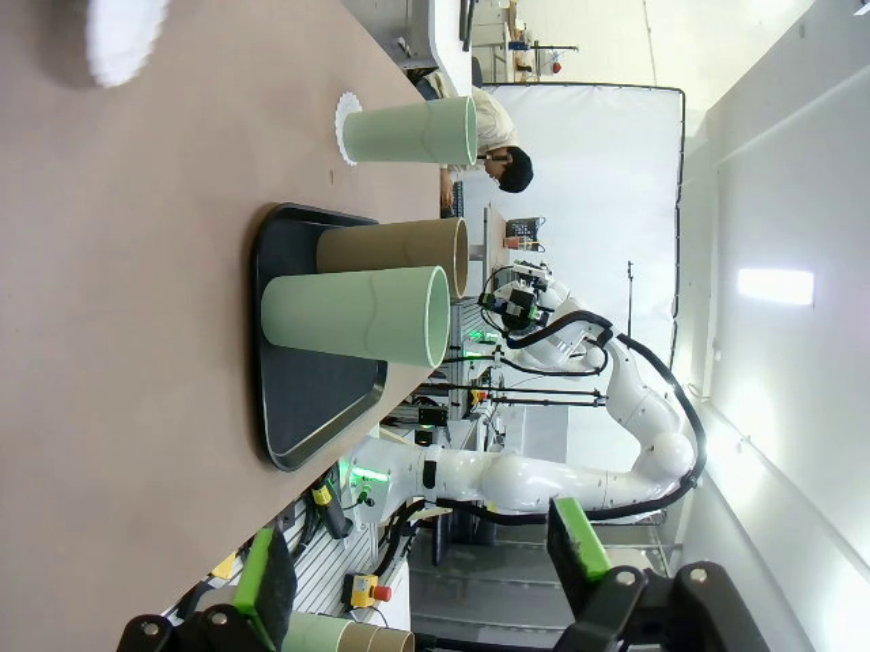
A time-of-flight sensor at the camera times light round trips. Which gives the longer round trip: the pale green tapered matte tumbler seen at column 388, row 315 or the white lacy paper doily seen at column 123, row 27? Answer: The pale green tapered matte tumbler
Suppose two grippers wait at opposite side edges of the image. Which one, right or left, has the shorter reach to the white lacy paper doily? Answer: Left
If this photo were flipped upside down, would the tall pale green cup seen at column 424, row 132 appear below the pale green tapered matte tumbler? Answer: Yes
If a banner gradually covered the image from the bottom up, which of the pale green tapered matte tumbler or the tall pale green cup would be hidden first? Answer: The pale green tapered matte tumbler
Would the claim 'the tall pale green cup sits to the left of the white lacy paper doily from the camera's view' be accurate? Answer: No
